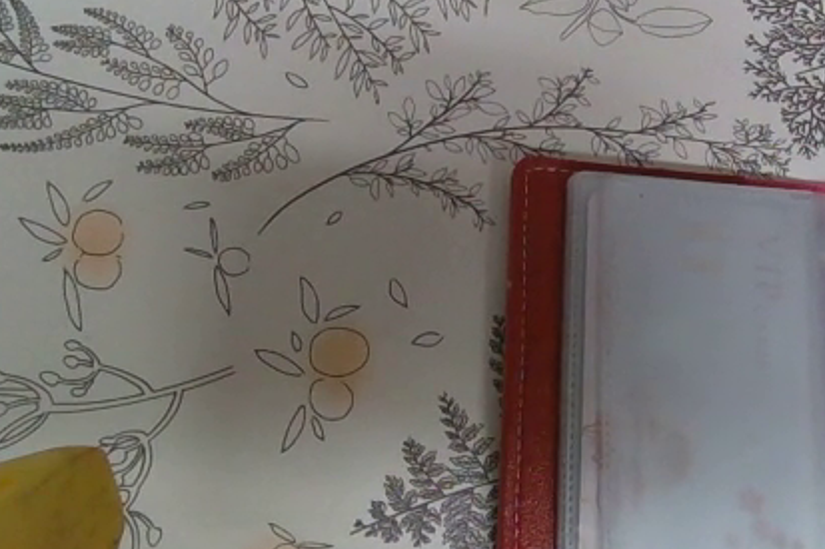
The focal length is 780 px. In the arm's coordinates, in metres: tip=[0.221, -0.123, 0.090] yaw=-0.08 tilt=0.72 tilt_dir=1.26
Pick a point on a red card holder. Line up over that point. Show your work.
Red card holder: pixel (784, 414)
Going straight down, the gripper lands at: (429, 437)
Gap right in the image ≈ 0.079 m
Gap up in the image ≈ 0.004 m
Image right, in the arm's axes = (cos(yaw), sin(yaw)) = (cos(-0.08), sin(-0.08)) = (0.997, -0.080)
Image up, in the arm's axes = (-sin(yaw), cos(yaw)) = (0.080, 0.997)
Move = gap right * image right + gap up * image up = 0.079 * (0.997, -0.080) + 0.004 * (0.080, 0.997) = (0.079, -0.002) m
Target = tip + move = (0.221, -0.123) + (0.079, -0.002) = (0.300, -0.125) m
Distance to move = sqrt(0.079^2 + (-0.002)^2) = 0.079 m
Lined up already (within 0.02 m)? 0.079 >= 0.02, so no
